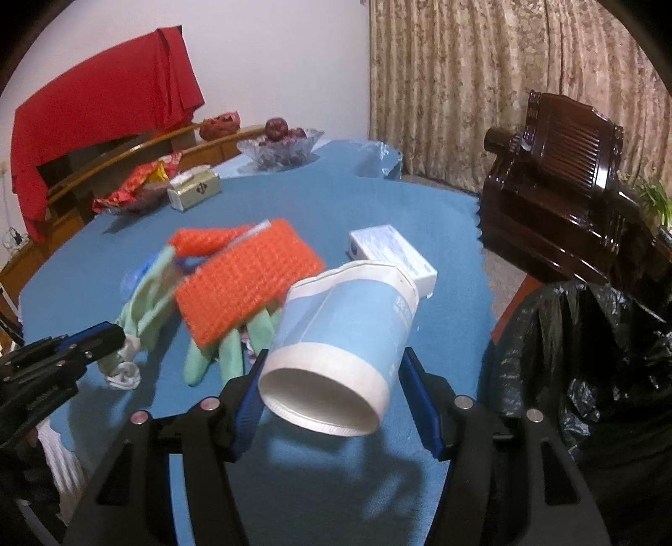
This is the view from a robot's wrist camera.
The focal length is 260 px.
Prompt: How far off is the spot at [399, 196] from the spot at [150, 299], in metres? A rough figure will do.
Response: 0.42 metres

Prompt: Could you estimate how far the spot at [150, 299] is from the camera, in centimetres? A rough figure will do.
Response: 19 centimetres

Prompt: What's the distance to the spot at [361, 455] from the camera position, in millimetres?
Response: 148 millimetres

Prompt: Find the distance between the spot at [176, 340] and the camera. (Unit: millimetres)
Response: 230 millimetres

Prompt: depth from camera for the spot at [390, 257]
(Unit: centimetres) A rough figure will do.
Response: 26 centimetres

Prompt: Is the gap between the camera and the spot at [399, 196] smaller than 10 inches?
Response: nope

